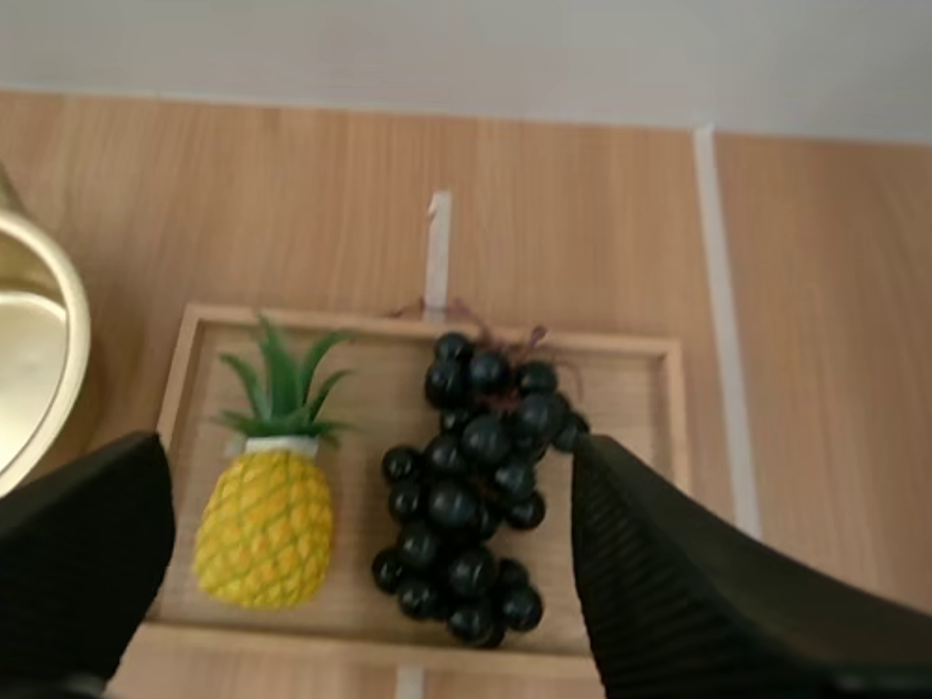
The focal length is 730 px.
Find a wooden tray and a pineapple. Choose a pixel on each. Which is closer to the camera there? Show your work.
Wooden tray: pixel (628, 397), depth: about 38.3 cm
Pineapple: pixel (264, 542), depth: about 29.5 cm
Depths: 29.5 < 38.3
Answer: pineapple
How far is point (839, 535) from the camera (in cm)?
36.3
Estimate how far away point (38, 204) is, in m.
0.44
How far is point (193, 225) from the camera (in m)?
0.43
